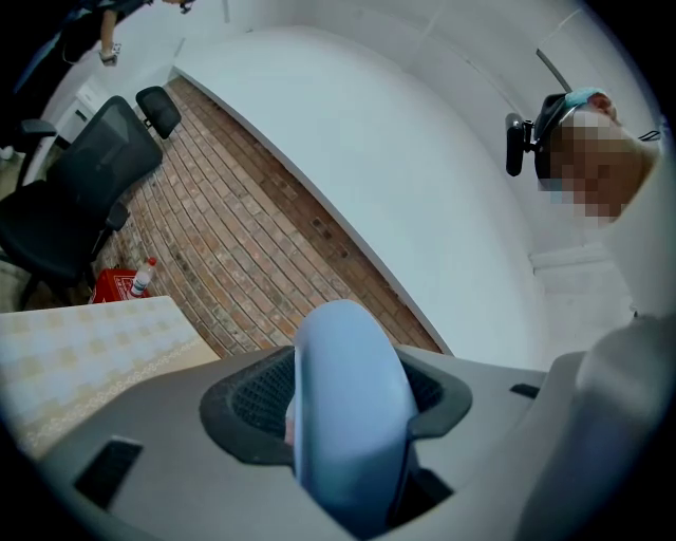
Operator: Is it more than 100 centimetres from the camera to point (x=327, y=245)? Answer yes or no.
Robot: No
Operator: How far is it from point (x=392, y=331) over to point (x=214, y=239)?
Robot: 99.7 centimetres
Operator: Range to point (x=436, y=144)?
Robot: 67.1 centimetres
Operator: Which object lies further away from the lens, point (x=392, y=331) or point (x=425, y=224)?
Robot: Point (x=392, y=331)
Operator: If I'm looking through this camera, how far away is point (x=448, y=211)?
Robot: 67.4 centimetres
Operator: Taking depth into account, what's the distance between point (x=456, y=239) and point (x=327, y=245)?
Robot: 64.1 centimetres
